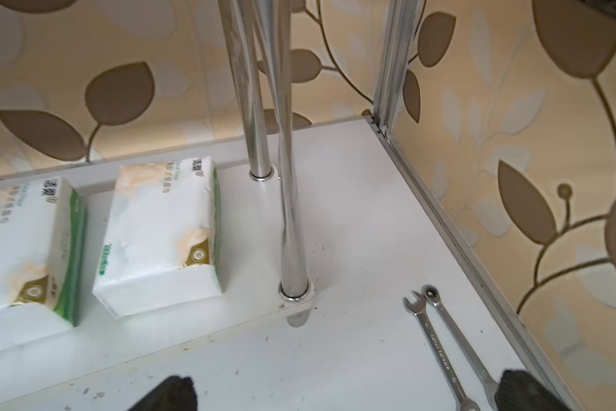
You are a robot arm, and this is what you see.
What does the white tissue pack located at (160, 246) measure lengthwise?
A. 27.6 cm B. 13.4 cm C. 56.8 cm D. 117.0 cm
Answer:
B.
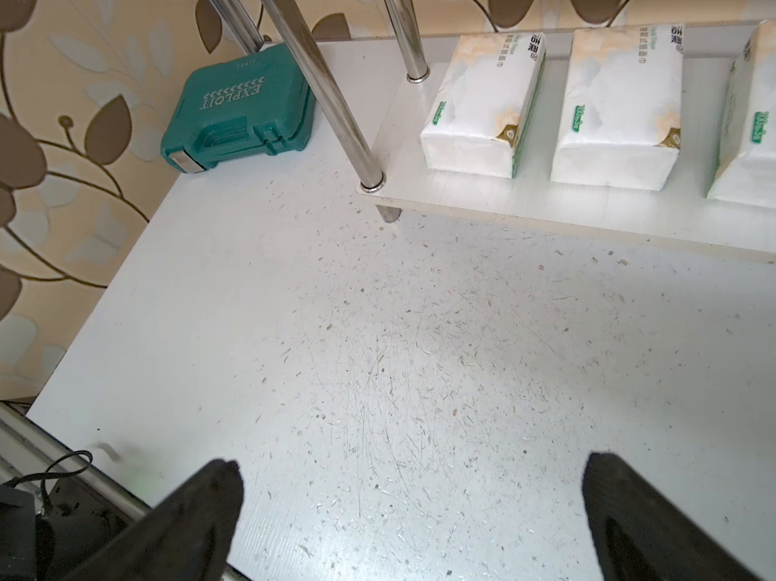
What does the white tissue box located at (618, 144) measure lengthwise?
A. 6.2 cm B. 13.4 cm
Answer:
B.
